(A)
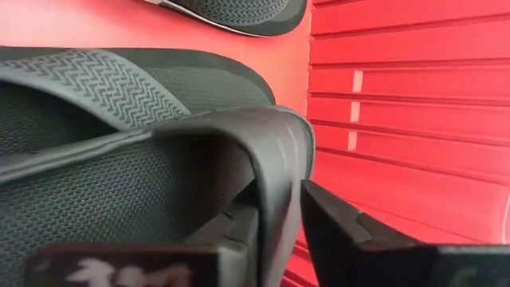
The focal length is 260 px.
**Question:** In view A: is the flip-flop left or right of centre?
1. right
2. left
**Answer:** 2.

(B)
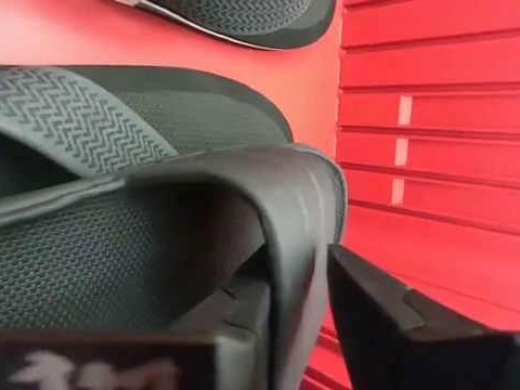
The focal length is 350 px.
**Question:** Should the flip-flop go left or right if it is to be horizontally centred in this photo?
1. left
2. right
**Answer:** 2.

